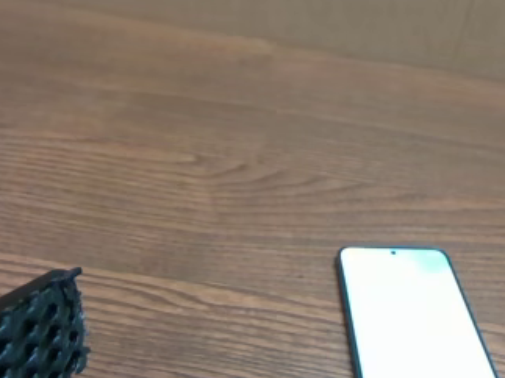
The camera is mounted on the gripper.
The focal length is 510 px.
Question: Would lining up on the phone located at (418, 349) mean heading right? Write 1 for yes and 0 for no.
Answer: 1

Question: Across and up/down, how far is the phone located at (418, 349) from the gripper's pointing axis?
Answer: Right: 4.9 cm, then down: 16.0 cm

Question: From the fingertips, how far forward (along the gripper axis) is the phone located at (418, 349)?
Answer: About 12.0 cm

